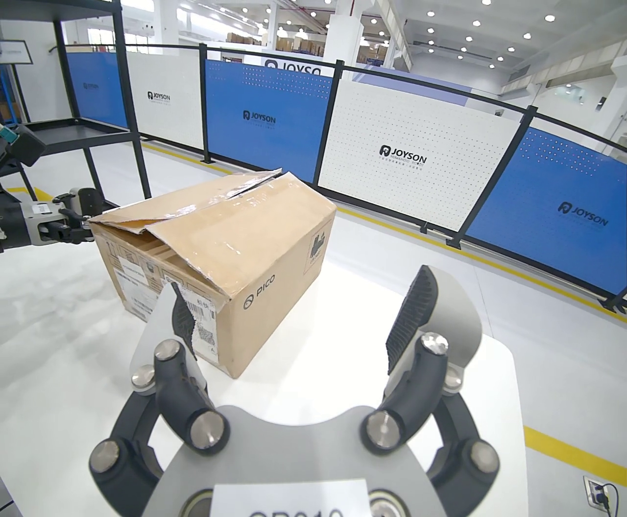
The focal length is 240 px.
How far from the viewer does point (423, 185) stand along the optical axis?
2.092 metres

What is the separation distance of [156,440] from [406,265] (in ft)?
5.622

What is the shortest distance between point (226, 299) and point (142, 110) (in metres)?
3.746

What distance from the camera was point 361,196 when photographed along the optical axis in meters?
2.386

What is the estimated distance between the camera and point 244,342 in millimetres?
309

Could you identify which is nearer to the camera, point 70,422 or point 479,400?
point 70,422

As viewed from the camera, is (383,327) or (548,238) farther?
(548,238)

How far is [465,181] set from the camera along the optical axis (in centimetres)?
194.1

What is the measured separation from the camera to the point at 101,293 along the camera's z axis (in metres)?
0.403

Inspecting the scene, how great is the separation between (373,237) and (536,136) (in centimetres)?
141.6

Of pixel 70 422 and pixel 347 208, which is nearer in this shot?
pixel 70 422

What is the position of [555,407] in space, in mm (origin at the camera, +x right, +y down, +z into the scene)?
(1182, 683, 1014)

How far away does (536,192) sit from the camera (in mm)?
1746

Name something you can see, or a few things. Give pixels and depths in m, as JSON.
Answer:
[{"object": "box", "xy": [221, 254], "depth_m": 0.273}]

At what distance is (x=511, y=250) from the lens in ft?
6.619

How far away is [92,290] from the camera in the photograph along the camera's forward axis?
15.98 inches

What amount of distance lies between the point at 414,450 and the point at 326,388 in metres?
0.132

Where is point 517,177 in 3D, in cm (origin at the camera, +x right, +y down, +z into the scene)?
(167.7, -66.1, 176.2)
